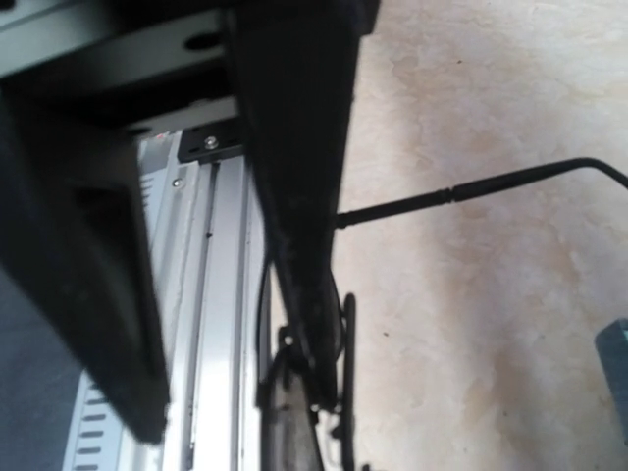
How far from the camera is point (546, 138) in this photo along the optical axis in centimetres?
35.5

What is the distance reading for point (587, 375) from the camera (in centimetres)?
23.8

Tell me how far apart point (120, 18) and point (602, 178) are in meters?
0.339

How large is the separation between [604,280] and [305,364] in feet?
0.800

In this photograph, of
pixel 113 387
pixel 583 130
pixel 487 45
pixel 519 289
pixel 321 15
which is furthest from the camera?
pixel 487 45

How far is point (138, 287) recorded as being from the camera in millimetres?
118

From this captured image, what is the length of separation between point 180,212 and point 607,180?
1.061ft

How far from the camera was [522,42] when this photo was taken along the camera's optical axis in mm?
444

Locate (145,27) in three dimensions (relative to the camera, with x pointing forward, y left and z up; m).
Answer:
(0.073, 0.026, 0.033)

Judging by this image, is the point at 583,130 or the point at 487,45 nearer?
the point at 583,130

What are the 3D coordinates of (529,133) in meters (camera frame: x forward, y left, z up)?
(0.362, -0.169, 0.078)

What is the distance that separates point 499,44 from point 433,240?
251 millimetres

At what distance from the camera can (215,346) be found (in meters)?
0.308

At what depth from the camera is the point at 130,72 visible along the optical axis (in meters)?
0.087

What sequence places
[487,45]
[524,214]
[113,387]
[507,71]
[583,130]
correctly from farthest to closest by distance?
[487,45] > [507,71] > [583,130] > [524,214] > [113,387]

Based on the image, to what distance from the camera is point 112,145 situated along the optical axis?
121 mm

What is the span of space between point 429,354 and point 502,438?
6.1 centimetres

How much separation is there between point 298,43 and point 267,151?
0.058 feet

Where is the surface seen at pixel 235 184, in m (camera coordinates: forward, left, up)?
(0.405, 0.061, 0.042)

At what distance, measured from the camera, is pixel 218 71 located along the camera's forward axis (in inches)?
4.47

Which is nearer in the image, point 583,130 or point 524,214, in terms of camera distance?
point 524,214

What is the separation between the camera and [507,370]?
0.253 meters

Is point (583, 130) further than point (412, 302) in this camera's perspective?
Yes
